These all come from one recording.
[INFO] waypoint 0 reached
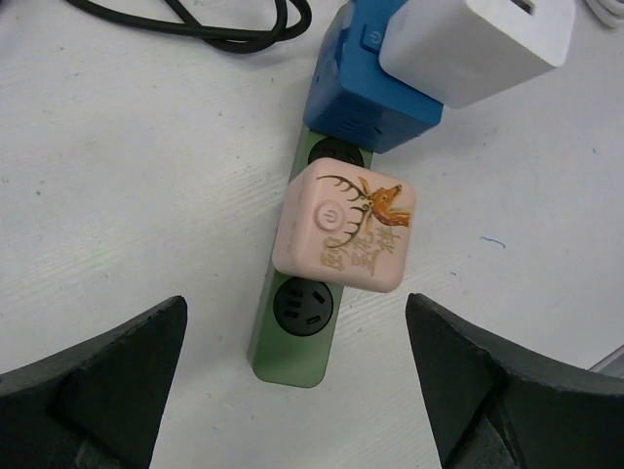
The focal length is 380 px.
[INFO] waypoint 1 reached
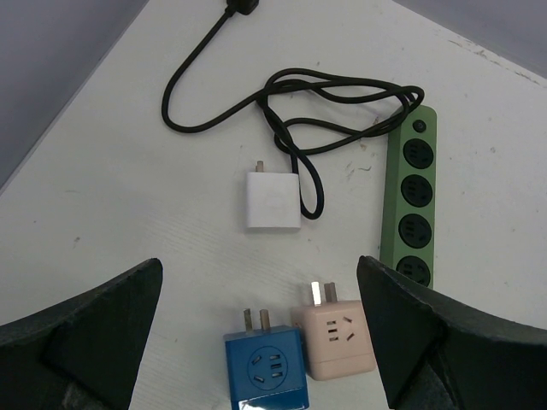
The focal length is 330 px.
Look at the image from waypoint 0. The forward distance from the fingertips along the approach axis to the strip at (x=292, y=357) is 20 millimetres.
